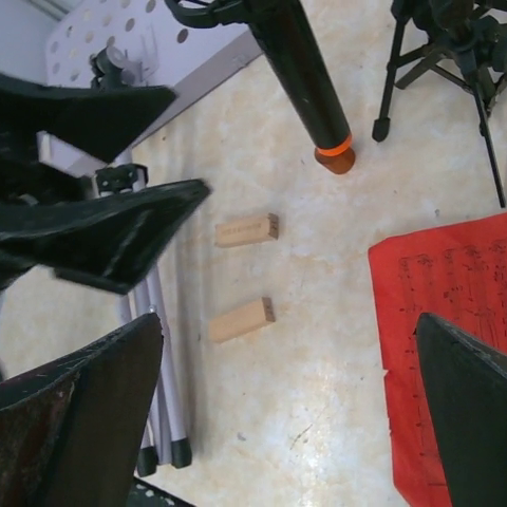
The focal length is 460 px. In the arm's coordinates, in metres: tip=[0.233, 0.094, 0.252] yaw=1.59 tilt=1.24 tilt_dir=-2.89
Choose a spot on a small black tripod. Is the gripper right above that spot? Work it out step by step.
Small black tripod: pixel (470, 39)
Where the gripper would land: (470, 365)
Error right in the picture ≈ 0.046 m
Error up in the picture ≈ 0.198 m
Picture right, in the arm's axes = (cos(yaw), sin(yaw)) = (cos(1.59), sin(1.59)) = (-0.019, 1.000)
Picture up, in the arm's axes = (-sin(yaw), cos(yaw)) = (-1.000, -0.019)
Move = error right × picture right + error up × picture up = 0.046 × (-0.019, 1.000) + 0.198 × (-1.000, -0.019) = (-0.199, 0.042) m
New position = tip + move = (0.233, 0.094) + (-0.199, 0.042) = (0.034, 0.136) m
Length of the move = √((-0.199)² + 0.042²) = 0.203 m
Lined up (within 0.02 m)? 0.203 ≥ 0.02, so no
